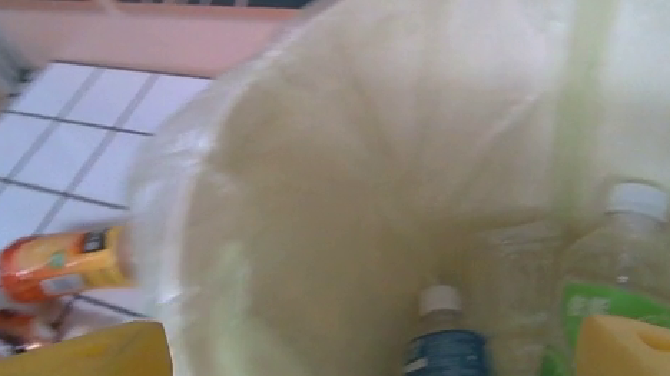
How far forward of the tool tip is the yellowish liner at column 374, row 93, along the tool axis?
1) 0.38 m 2) 0.20 m
-> 2
